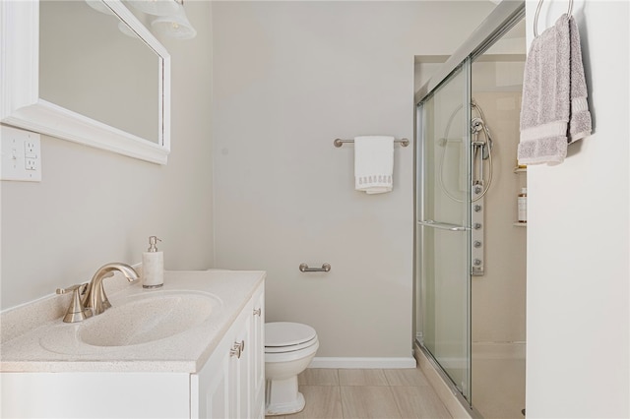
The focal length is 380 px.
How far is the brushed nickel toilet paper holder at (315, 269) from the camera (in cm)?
258.2
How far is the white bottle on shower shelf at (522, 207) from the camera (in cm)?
189.2
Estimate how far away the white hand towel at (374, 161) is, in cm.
247.9
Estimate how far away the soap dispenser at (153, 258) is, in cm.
138.3
